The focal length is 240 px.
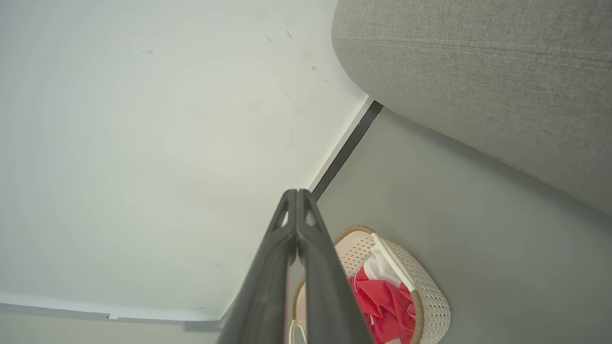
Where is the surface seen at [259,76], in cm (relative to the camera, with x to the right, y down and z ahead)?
(-11.0, -27.6, 56.0)

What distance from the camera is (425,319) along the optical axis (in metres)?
0.33

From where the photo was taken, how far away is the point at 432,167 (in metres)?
0.50

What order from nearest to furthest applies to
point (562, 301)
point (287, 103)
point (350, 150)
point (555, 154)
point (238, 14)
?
point (555, 154) → point (562, 301) → point (238, 14) → point (287, 103) → point (350, 150)

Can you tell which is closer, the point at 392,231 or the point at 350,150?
the point at 392,231

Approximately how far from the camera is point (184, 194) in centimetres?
67.9

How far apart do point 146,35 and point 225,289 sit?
2.867 ft

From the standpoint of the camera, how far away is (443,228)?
45.1 cm

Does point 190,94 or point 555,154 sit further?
point 190,94

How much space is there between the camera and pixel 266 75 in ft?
1.85

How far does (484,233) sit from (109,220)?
0.91 metres

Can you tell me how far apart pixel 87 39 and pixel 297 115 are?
0.46 meters

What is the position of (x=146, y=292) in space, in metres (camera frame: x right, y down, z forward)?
(-0.588, 0.378, 0.856)

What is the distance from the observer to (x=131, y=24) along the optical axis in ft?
1.45

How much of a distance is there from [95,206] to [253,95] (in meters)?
0.53

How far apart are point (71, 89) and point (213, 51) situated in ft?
1.00

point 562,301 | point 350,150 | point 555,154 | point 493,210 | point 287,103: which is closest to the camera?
point 555,154

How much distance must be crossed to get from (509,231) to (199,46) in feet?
2.23

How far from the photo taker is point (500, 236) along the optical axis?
1.205 feet

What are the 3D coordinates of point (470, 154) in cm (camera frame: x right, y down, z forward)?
(31.6, -7.1, 44.2)

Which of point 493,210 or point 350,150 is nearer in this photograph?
point 493,210

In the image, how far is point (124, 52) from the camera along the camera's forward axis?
0.46 m

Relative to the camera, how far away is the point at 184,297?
3.035 ft
